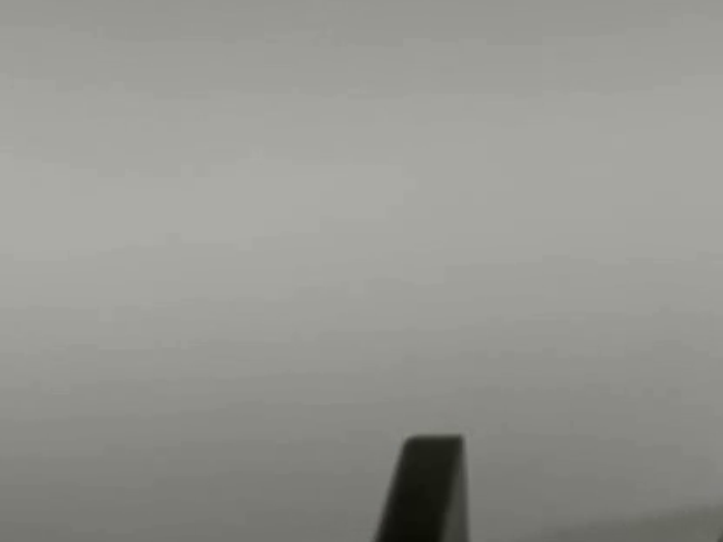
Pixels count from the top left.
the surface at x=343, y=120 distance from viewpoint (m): 0.49
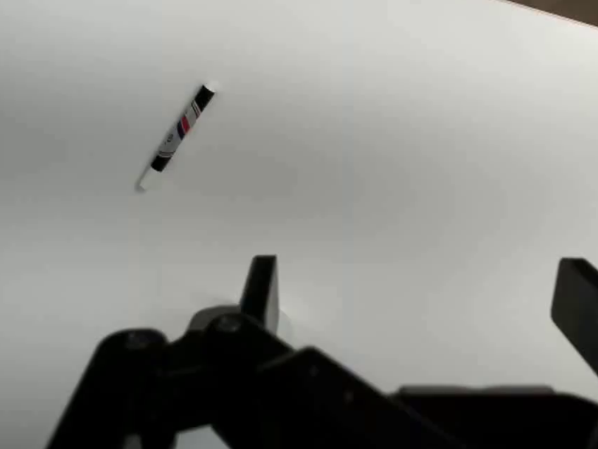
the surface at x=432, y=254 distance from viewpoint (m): 0.59
